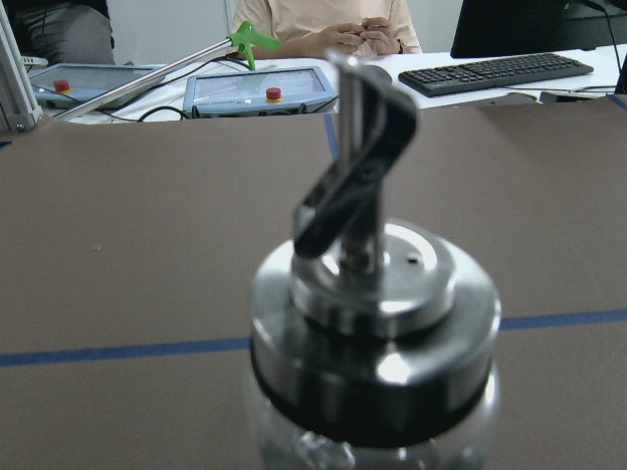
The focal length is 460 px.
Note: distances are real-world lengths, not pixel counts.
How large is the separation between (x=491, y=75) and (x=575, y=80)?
197mm

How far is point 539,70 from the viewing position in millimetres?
1057

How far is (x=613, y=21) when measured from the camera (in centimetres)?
75.6

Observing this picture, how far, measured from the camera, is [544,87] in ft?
3.325

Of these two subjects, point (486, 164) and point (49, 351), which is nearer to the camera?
point (49, 351)

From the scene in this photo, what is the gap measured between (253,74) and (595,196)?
78.6 cm

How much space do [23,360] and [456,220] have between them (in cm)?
34.4

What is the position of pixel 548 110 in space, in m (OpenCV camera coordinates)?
(0.317, -0.168, 0.625)

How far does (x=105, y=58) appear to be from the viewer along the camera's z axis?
1322 millimetres

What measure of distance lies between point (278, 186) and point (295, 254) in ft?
0.986

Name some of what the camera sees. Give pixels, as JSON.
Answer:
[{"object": "cap", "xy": [373, 303]}]

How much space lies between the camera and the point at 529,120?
60.0 cm

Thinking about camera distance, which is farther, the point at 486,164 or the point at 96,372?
the point at 486,164

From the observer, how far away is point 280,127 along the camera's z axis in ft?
1.955

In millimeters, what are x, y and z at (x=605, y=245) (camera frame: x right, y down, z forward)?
(239, 9, 379)

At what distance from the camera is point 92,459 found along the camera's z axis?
23.7 centimetres

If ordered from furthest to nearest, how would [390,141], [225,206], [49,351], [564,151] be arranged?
[564,151] → [225,206] → [49,351] → [390,141]

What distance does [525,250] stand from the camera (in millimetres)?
375
